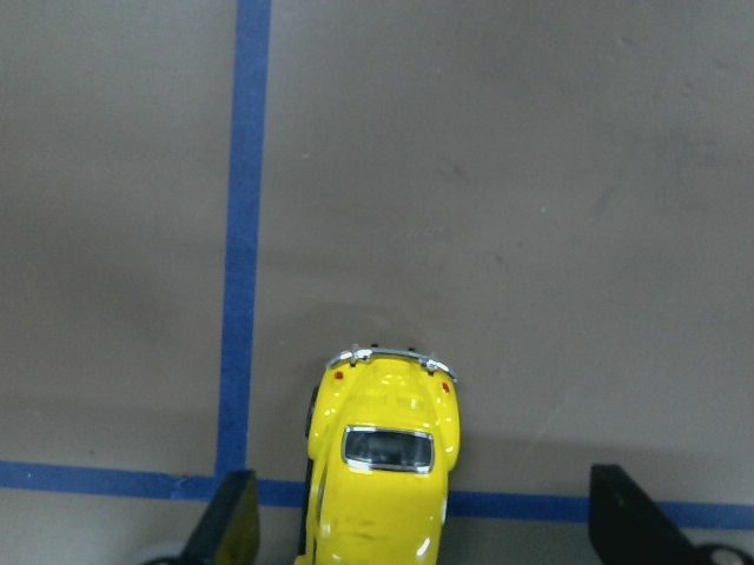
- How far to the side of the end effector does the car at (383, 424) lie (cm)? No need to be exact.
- 1 cm left
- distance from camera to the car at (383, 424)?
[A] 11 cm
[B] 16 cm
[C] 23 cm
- B
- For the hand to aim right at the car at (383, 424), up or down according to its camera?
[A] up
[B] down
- A
